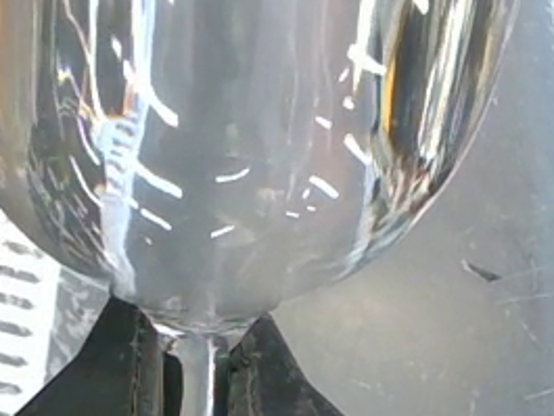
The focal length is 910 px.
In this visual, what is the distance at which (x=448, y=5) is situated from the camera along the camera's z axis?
93 mm

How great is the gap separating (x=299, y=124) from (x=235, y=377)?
1.26 inches

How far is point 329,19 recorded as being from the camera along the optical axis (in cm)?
8.4

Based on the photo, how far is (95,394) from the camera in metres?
0.095

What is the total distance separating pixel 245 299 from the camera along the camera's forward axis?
0.101m

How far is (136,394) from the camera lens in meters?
0.096

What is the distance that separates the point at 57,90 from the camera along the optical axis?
0.283ft

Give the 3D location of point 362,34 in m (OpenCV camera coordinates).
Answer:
(0.008, -0.017, 0.086)

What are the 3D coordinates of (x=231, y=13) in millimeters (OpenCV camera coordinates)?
(-4, -17, 81)

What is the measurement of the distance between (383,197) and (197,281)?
22mm

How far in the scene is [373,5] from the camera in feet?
0.283

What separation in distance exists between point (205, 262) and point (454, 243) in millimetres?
428

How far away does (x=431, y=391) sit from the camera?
46.3 centimetres

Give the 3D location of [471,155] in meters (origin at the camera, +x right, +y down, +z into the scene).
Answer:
(0.115, -0.031, 0.545)

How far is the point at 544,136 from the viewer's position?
0.597 m

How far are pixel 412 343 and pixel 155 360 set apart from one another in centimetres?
37.1
